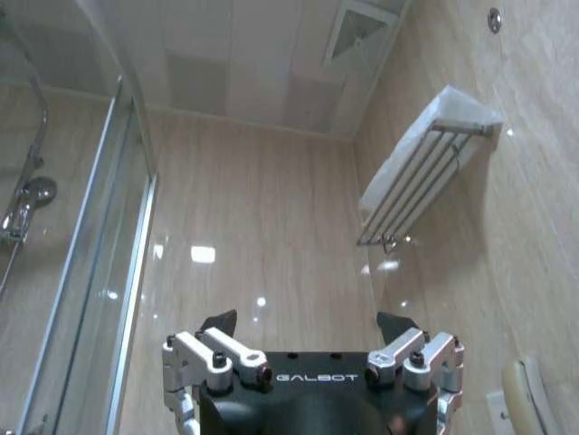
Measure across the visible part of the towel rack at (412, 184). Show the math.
Physical span: about 55.8 cm
Endpoints: (362, 245), (466, 122)
Span in the image = sqrt((466 - 362)^2 + (245 - 122)^2) = 161 px
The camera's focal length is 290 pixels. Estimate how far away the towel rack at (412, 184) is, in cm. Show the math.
Depth = focal length * physical span / span in the image = 290 * 55.8 / 161 = 100.5 cm
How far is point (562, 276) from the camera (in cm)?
65.4
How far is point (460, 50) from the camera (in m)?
0.992
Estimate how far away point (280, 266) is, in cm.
138.5
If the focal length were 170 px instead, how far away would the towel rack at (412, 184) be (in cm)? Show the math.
Depth = focal length * physical span / span in the image = 170 * 55.8 / 161 = 58.9 cm
